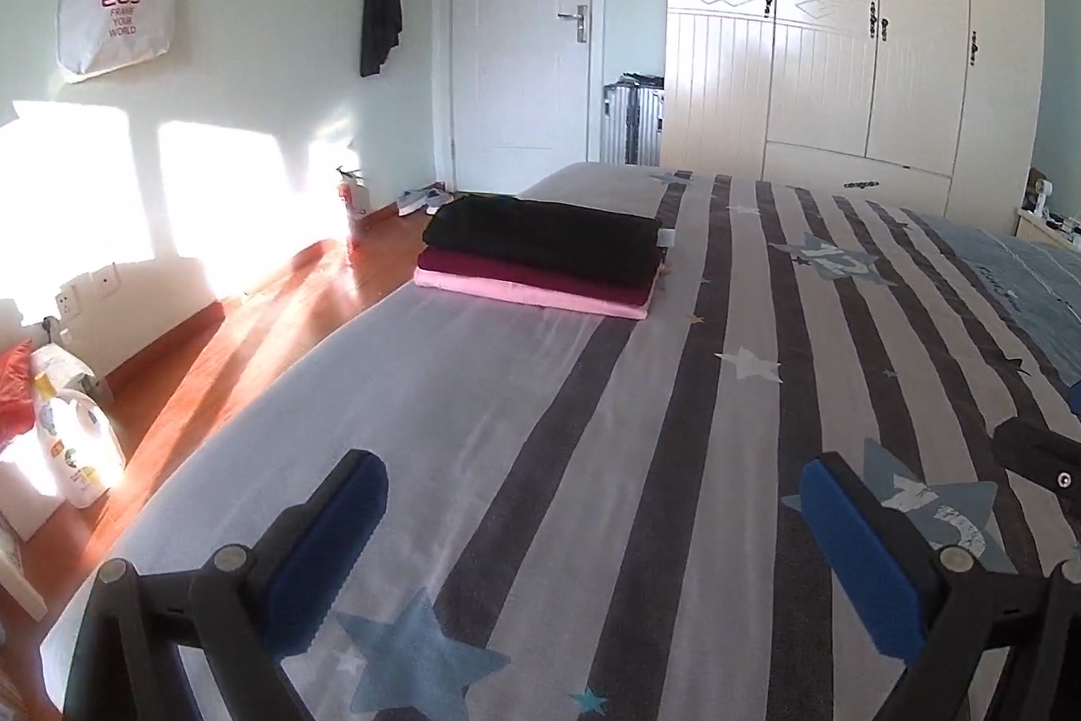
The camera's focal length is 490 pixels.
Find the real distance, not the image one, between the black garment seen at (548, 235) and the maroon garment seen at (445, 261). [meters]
About 0.133 meters.
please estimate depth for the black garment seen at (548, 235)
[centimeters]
59.4 centimeters, roughly.
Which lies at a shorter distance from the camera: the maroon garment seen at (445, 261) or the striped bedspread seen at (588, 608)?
Pretty sure it's the striped bedspread.
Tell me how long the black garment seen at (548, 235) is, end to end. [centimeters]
About 28.7 centimeters.
